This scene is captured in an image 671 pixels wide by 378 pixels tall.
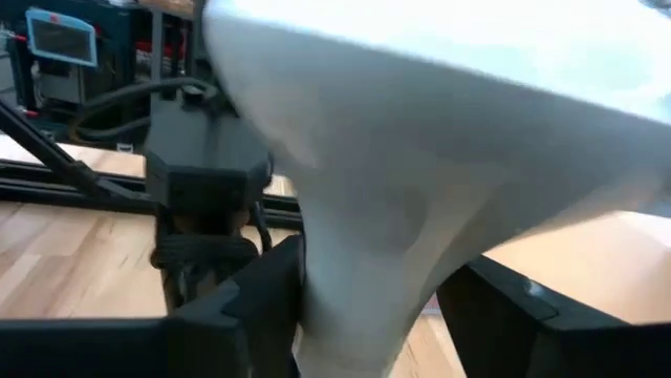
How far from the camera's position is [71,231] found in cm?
39.0

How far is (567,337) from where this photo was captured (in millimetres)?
52

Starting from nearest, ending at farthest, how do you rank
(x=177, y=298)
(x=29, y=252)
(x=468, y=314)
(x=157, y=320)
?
1. (x=157, y=320)
2. (x=468, y=314)
3. (x=177, y=298)
4. (x=29, y=252)

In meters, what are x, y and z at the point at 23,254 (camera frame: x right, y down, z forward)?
(-0.325, 0.066, 0.347)

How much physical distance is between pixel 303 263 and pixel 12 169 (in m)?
0.52

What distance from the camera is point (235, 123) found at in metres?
0.18

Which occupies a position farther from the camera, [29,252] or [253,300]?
[29,252]

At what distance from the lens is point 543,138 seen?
0.05m

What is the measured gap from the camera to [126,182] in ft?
1.50

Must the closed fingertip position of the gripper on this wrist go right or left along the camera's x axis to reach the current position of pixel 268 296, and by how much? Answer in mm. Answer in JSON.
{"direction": "left", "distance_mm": 24}

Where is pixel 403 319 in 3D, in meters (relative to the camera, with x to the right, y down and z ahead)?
(0.016, 0.031, 0.081)

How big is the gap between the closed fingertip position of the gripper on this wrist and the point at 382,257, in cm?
3.9

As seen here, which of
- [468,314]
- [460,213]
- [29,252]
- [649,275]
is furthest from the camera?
[649,275]

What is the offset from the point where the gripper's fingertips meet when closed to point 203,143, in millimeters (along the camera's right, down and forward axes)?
(-79, -43, 64)

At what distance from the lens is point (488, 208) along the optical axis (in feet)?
0.20

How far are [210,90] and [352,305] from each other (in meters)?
0.14

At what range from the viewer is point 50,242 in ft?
1.21

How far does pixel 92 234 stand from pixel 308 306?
1.361 feet

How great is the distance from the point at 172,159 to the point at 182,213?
0.03 meters

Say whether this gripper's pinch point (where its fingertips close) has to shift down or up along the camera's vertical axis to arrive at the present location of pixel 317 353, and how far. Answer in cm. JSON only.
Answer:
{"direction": "down", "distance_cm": 2.6}

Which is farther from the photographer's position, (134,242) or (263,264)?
(134,242)

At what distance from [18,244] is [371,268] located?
449 millimetres

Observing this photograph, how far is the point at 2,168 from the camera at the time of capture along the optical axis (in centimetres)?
42.1

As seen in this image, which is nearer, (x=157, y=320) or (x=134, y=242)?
(x=157, y=320)

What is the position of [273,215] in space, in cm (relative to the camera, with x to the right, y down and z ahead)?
(-9.4, 3.6, 49.3)

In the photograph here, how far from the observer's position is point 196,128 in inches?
6.79

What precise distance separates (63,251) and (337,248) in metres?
0.42
